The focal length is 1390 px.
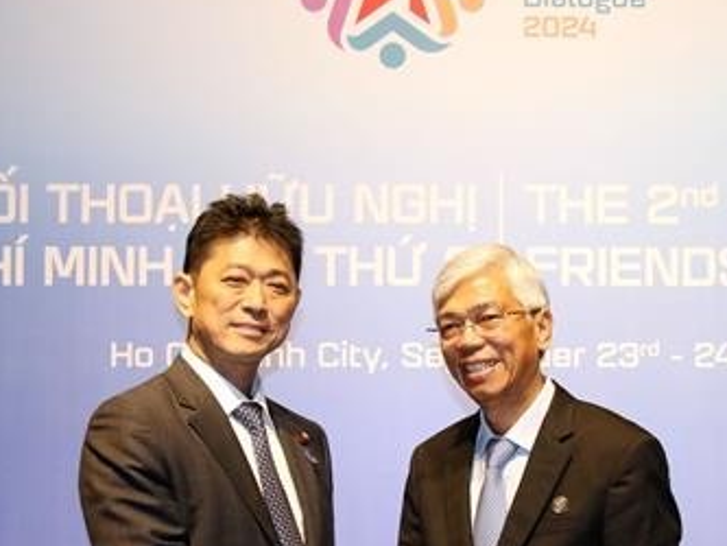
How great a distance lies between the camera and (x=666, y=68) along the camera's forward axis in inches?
180

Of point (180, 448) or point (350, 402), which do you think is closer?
point (180, 448)

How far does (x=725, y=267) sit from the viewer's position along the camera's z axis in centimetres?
452

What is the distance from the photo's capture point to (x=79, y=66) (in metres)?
4.62

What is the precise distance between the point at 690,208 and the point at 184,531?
2.43m

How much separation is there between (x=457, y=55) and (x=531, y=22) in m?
0.26

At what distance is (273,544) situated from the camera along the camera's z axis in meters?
2.71

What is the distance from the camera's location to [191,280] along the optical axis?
9.88ft

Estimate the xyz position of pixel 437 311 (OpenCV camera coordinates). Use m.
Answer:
(0.16, 0.08, 3.02)

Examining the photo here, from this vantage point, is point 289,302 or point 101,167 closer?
point 289,302

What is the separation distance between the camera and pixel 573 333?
179 inches

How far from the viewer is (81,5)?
15.2ft

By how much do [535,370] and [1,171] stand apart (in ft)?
7.60

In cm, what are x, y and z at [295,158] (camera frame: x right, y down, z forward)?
(-22, -37, 458)

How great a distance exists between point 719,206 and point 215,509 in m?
2.43

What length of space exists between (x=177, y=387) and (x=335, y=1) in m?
2.16

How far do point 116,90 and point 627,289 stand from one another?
1789mm

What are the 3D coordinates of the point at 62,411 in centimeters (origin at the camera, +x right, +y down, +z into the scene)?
(-98, 45, 454)

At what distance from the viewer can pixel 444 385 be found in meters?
4.52

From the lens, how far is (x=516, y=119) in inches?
179

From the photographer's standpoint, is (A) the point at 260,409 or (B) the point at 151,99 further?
(B) the point at 151,99
